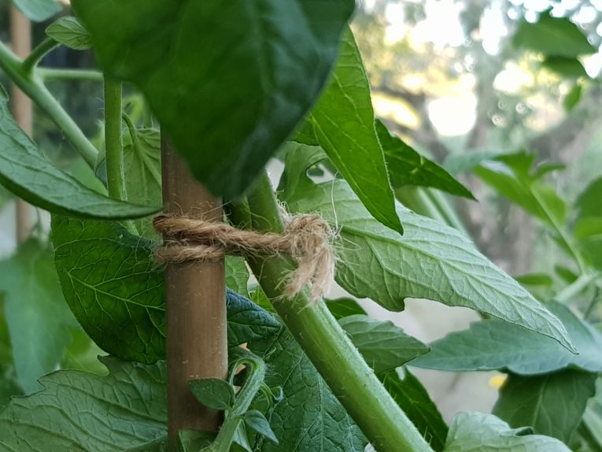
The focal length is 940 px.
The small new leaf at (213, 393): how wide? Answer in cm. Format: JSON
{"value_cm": 0.8}
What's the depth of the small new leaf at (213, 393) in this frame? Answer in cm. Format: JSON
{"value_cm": 23.1}
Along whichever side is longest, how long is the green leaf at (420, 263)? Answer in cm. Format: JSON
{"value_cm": 8.8}
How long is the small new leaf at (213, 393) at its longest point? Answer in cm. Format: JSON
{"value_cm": 1.2}
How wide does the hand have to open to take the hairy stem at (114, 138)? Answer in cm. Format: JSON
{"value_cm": 0.5}
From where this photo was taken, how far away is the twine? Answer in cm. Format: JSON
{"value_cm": 23.5}
